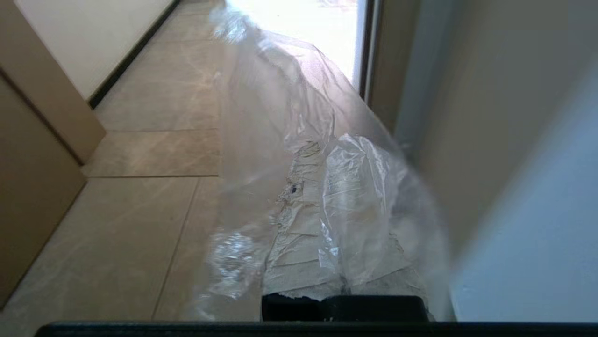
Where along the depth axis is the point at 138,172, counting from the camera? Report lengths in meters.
1.080 m
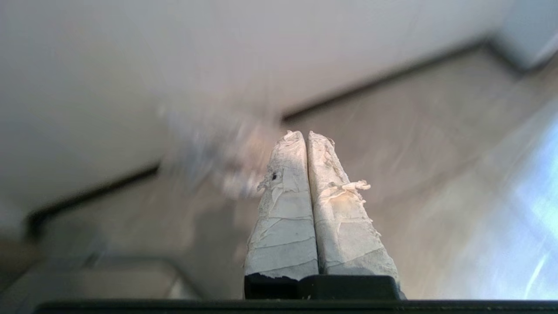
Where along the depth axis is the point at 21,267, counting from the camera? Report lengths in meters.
0.717 m
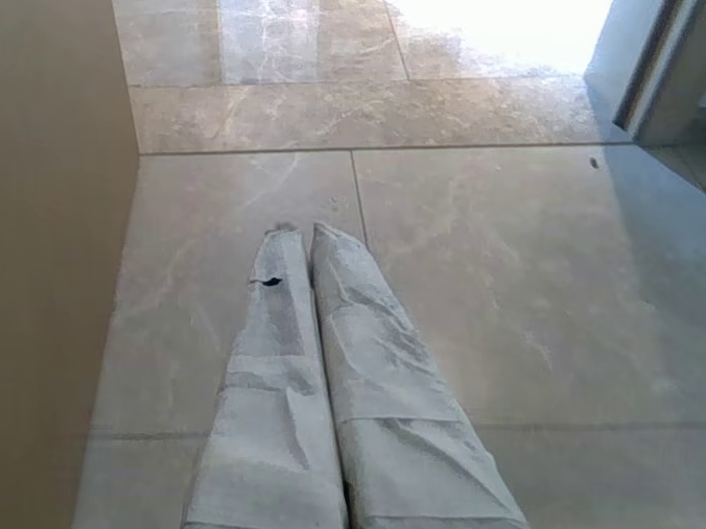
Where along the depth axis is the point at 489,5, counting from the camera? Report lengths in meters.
1.815 m
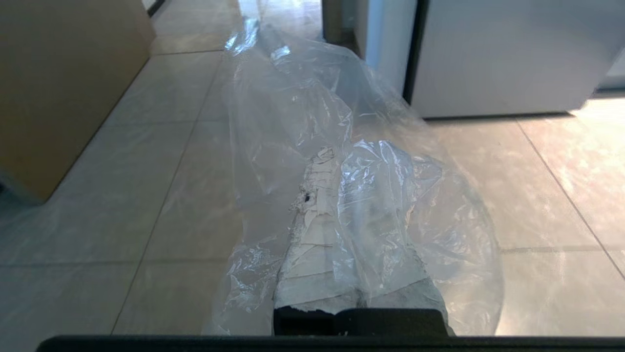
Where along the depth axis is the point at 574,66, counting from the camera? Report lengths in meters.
1.012 m
